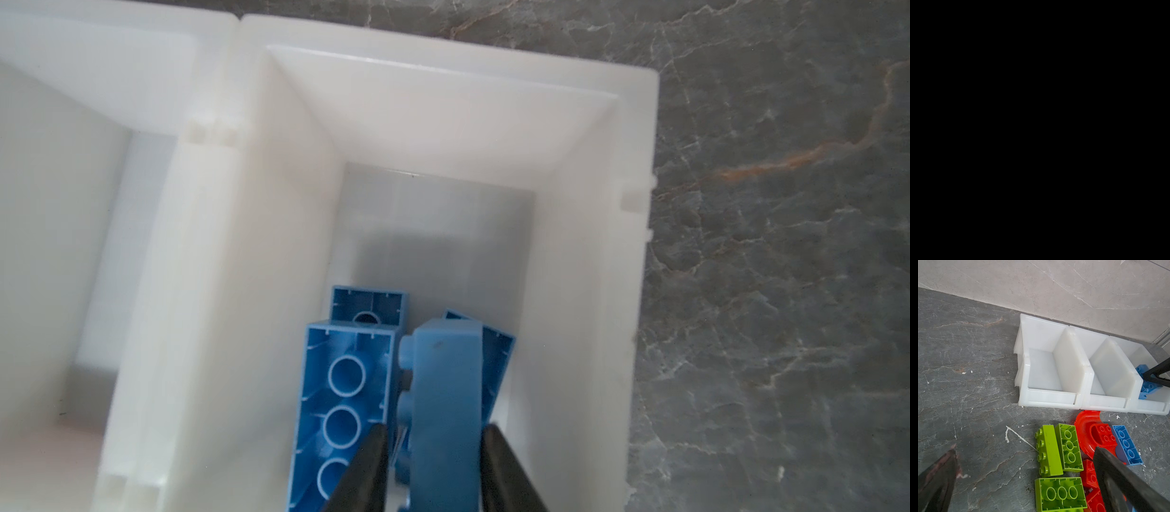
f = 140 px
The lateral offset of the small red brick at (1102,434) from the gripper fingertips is 14.0 cm right.
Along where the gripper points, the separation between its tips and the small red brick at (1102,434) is 12.6 cm.
